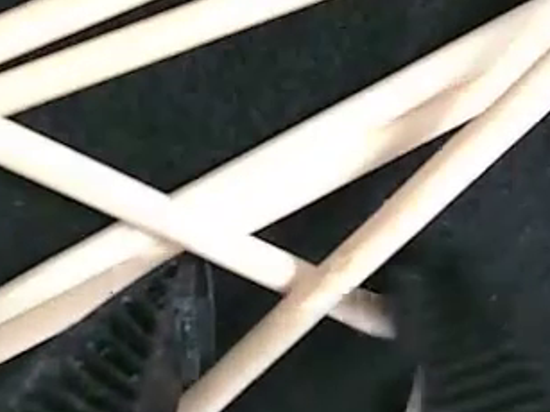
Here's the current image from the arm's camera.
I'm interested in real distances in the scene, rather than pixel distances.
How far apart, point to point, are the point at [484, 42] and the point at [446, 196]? 0.9 inches.
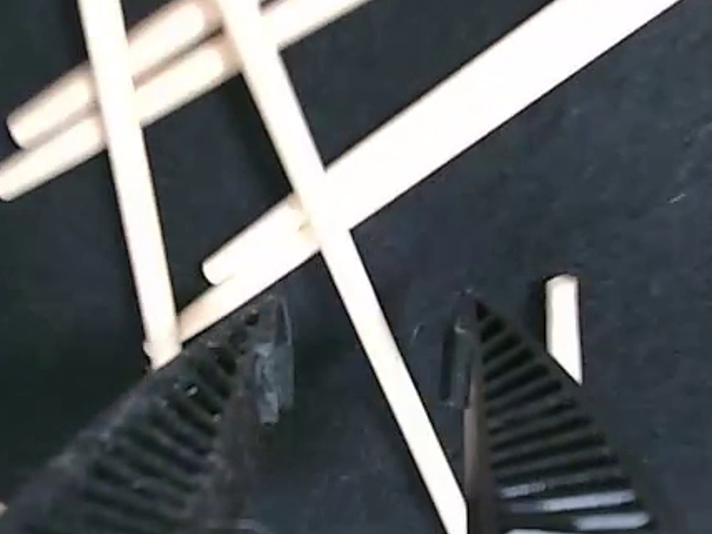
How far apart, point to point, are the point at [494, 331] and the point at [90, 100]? 3.0 inches.
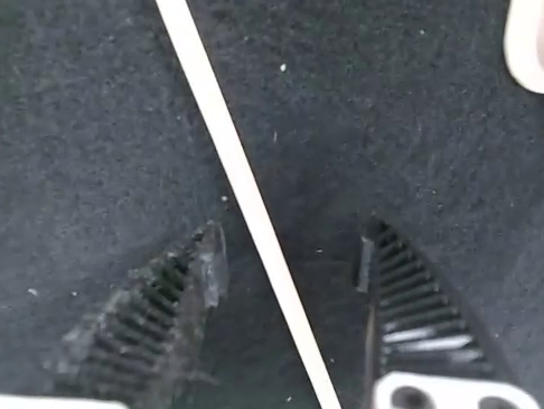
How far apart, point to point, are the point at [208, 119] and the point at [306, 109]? 1.0 inches.
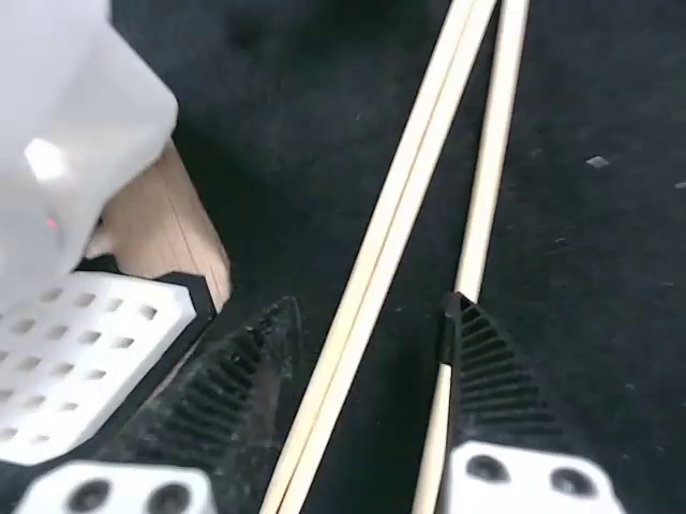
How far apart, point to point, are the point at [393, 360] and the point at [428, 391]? 0.5 inches.
